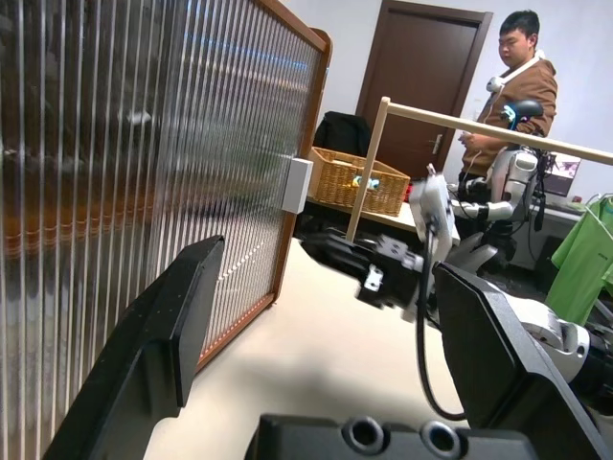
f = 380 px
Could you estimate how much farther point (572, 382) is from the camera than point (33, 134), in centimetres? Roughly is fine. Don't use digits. seventeen centimetres
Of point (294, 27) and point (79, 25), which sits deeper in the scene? point (294, 27)
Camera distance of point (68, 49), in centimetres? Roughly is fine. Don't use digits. fifteen centimetres
